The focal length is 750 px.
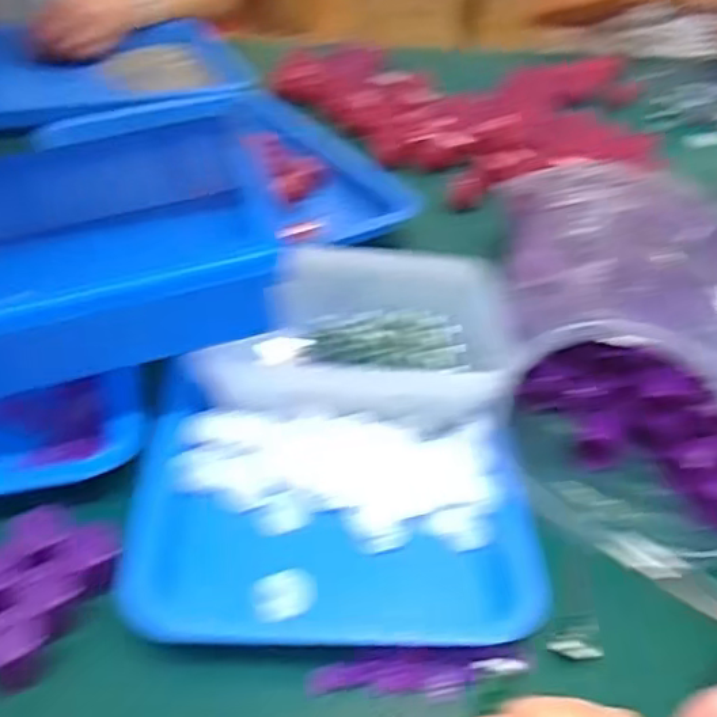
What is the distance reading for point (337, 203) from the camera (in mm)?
763

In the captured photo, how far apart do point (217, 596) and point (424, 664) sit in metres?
0.117

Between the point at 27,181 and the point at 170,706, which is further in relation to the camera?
the point at 27,181

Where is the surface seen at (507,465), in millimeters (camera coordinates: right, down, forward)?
(95, 68, 481)

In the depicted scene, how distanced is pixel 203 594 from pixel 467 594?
0.148 metres

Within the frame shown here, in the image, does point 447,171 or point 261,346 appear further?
point 447,171

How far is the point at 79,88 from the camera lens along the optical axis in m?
0.987

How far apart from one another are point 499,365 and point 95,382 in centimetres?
27.4

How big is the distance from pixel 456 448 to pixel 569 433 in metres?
0.100

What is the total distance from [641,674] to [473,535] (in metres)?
0.117

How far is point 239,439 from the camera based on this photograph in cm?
48.6

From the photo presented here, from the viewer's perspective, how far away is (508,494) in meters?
0.469

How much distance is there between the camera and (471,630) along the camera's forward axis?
40.9 centimetres

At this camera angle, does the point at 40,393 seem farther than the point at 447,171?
No

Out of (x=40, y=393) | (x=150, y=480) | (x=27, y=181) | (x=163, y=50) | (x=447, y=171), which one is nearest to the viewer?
(x=150, y=480)

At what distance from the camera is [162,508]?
0.440 meters

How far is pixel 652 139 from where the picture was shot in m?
1.021

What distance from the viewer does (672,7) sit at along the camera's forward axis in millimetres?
1249

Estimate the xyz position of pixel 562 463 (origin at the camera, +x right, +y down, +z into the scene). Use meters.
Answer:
(0.145, 0.075, 0.534)

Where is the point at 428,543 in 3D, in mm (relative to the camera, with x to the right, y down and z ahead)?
(42, 112, 456)

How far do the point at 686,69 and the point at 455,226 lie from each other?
0.593 metres

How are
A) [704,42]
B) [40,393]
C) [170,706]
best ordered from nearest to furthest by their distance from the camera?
[170,706]
[40,393]
[704,42]

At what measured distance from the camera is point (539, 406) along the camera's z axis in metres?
0.557
